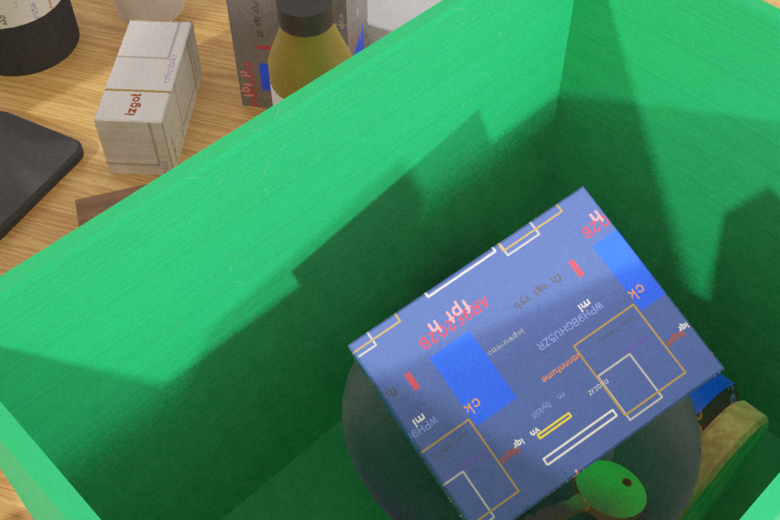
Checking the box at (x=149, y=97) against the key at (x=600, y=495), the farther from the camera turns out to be the box.
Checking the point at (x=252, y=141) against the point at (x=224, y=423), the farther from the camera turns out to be the point at (x=224, y=423).
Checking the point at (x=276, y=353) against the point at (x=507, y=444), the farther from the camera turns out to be the point at (x=276, y=353).
